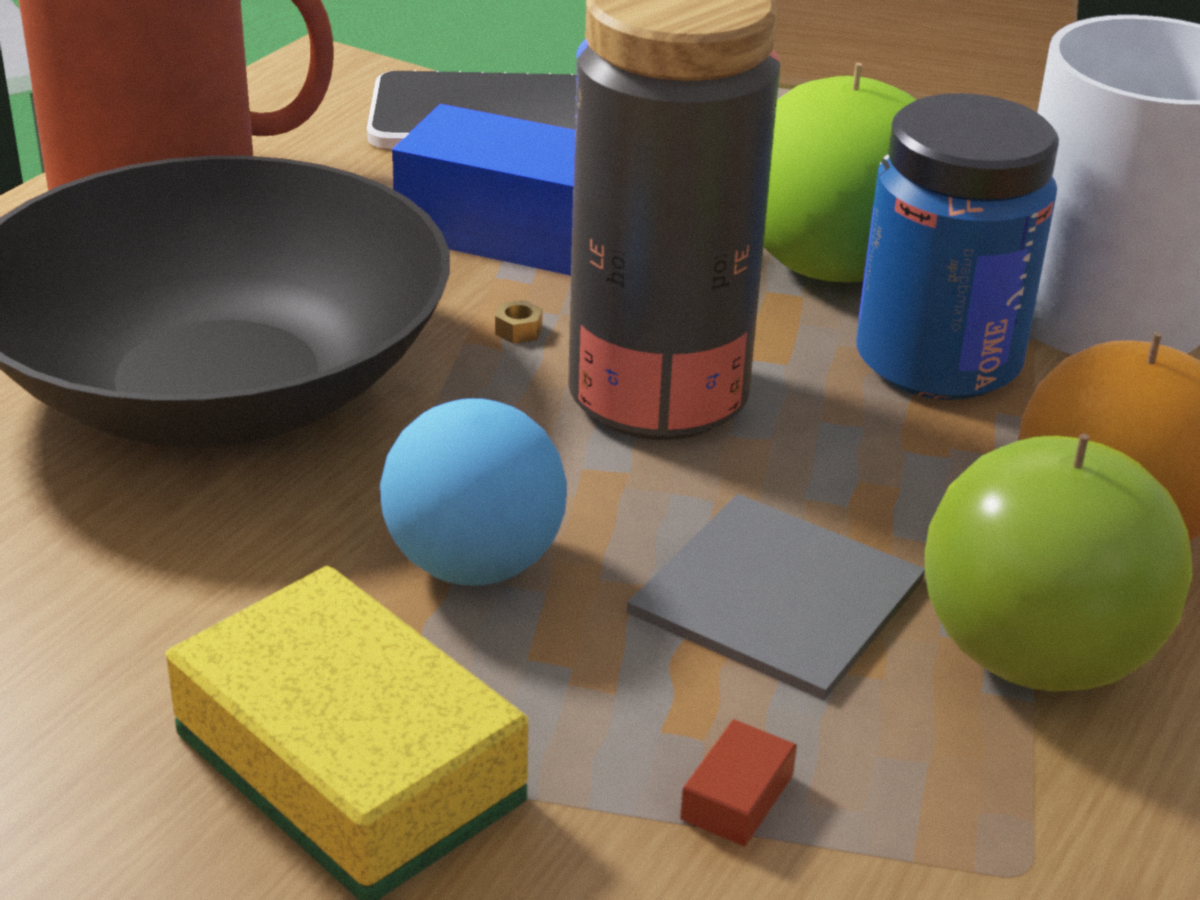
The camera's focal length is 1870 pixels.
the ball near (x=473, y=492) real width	2.2 inches
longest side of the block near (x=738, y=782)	1.3 inches
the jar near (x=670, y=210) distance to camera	23.1 inches
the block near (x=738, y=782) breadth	0.9 inches
